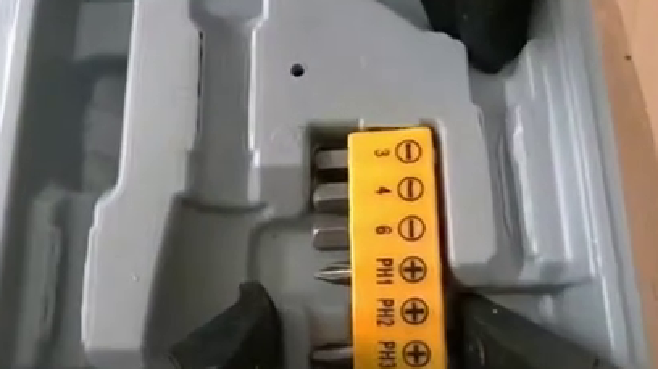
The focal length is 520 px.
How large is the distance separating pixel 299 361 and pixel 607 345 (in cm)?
5.9

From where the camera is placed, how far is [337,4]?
11.9 centimetres

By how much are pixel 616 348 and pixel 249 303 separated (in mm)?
69

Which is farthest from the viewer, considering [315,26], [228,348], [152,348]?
[315,26]

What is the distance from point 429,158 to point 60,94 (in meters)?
0.080

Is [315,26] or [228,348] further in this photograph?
[315,26]

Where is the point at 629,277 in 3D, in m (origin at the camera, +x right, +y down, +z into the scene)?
(0.058, 0.018, 0.100)

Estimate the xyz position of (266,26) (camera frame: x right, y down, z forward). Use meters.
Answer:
(-0.014, -0.034, 0.116)

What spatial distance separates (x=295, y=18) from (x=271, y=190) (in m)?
0.039

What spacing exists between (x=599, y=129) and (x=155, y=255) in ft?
0.302

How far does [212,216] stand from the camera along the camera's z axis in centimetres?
10.7

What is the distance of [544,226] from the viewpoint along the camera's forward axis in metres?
0.106

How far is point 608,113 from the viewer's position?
0.109 meters

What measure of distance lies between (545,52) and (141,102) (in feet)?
0.284

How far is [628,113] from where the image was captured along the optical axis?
4.34 inches

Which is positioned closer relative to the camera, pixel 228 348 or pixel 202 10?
pixel 228 348

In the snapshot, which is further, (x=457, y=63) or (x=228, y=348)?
(x=457, y=63)

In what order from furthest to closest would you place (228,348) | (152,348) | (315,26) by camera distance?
(315,26)
(152,348)
(228,348)

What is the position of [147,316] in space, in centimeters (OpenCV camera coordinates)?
(-3.4, 2.5, 9.6)

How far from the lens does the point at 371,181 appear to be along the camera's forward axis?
0.349ft

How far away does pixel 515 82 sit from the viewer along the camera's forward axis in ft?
0.384

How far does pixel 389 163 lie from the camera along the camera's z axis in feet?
0.352

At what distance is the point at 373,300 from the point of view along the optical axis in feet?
0.326
